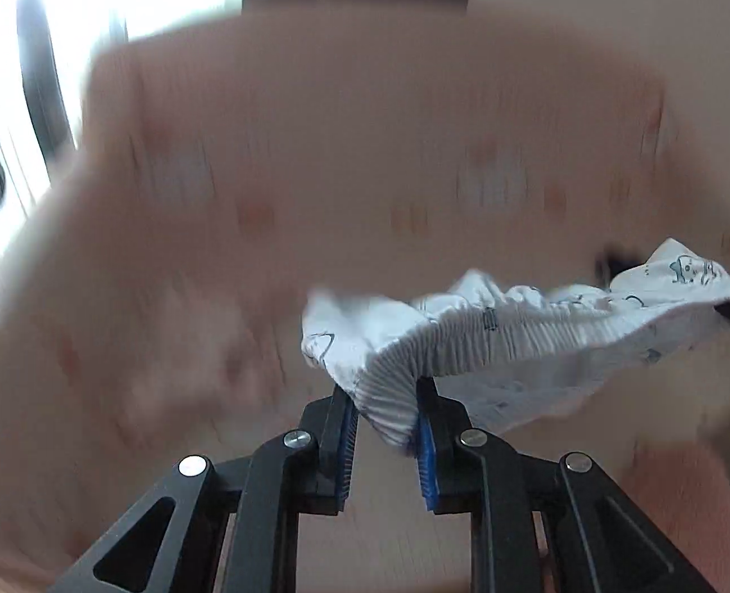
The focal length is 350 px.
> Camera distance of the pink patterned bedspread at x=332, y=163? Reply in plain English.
The pink patterned bedspread at x=332, y=163 has a depth from the camera of 54.3 cm.
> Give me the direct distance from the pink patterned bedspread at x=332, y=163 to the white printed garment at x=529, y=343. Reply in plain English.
As the crow flies, the pink patterned bedspread at x=332, y=163 to the white printed garment at x=529, y=343 is 49.5 cm.
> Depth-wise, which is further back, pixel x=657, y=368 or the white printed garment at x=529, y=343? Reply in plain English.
In terms of distance to the camera, between pixel x=657, y=368 and the white printed garment at x=529, y=343 the larger belongs to pixel x=657, y=368.
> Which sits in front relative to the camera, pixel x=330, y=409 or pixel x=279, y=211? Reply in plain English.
Checking pixel x=330, y=409 against pixel x=279, y=211, the one with less depth is pixel x=330, y=409.
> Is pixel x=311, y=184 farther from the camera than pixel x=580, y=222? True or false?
false
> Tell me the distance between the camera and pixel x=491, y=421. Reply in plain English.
Pixel x=491, y=421 is at a depth of 13.1 cm.
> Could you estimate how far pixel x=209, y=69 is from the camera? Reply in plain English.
The scene depth at pixel x=209, y=69 is 42.6 cm.
